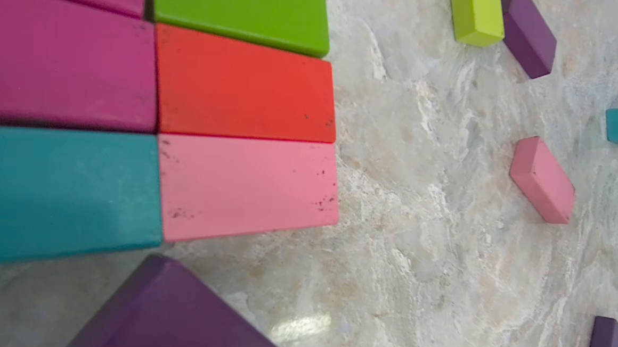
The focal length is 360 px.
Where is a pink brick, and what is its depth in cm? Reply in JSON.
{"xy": [536, 172], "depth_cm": 22.8}
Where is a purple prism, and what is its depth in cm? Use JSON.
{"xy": [529, 39], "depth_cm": 23.6}
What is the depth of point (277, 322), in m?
0.133
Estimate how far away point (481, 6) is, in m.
0.202
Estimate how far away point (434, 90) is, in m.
0.196
